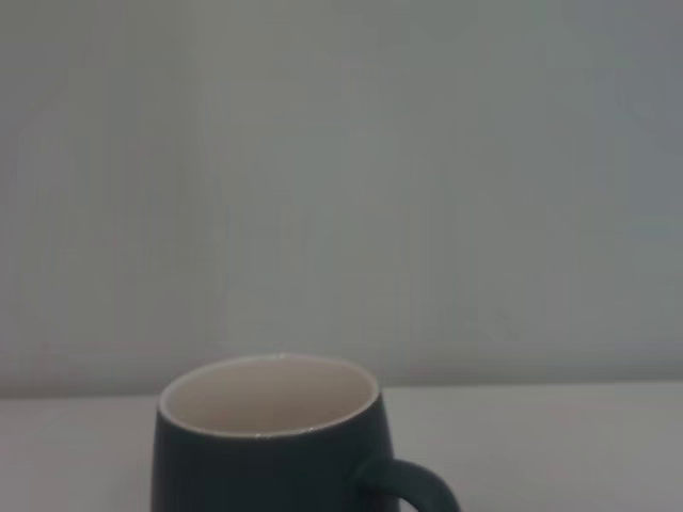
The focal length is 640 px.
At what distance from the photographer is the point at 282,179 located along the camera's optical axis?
432 mm

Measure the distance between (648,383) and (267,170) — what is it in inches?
12.51

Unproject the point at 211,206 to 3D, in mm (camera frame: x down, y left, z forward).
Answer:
(-35, 92, 437)

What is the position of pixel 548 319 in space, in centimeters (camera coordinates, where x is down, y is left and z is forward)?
(4.5, -14.5, 47.4)

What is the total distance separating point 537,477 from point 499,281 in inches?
5.78

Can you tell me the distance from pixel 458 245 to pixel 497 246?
0.03 meters

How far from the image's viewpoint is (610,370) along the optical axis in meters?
0.49

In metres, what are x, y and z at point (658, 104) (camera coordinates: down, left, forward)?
(-0.101, -0.204, 0.430)

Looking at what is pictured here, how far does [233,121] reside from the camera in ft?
1.37

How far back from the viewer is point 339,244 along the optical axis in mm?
451

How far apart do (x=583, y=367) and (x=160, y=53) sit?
36.7 cm

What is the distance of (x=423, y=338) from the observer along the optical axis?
0.47m

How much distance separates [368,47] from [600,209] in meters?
0.19

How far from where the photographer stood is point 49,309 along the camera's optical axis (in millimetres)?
465

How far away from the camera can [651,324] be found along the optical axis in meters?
0.48

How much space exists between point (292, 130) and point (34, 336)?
0.24m

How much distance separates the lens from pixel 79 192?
43.1 cm

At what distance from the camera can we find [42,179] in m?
0.43
